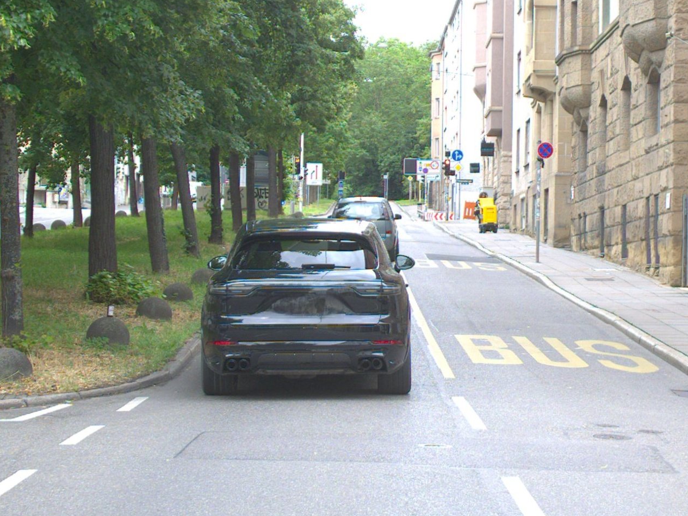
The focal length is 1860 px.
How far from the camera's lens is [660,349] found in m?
24.7

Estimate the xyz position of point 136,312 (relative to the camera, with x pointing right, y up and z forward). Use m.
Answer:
(-2.75, -0.73, 24.79)

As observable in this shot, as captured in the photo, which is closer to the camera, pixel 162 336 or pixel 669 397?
pixel 669 397

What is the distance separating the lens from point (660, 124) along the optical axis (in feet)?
134

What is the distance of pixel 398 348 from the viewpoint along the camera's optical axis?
16.6m

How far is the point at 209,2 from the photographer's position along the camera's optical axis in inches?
739

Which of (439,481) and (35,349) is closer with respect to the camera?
(439,481)

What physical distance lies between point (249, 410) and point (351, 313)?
1.25m

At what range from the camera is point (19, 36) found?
17.1 meters

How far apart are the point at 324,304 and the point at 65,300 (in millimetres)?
10105

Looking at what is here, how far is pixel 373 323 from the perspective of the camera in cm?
1650

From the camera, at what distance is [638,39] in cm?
4025

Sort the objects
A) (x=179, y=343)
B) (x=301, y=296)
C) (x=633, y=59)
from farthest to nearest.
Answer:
1. (x=633, y=59)
2. (x=179, y=343)
3. (x=301, y=296)

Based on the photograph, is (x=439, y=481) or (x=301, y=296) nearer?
(x=439, y=481)

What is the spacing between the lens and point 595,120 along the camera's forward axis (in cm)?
5251

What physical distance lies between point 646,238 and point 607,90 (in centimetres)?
855

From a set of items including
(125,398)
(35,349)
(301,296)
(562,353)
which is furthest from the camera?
(562,353)

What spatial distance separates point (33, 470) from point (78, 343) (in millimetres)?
8864

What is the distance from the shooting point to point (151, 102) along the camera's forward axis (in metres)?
20.5

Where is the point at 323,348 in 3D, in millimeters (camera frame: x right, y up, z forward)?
(-180, -793, 16491)

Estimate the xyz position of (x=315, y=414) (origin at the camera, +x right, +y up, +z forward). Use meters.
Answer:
(-0.25, -1.32, 15.89)

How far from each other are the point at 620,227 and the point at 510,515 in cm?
3843

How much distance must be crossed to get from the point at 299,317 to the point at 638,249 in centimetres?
2869
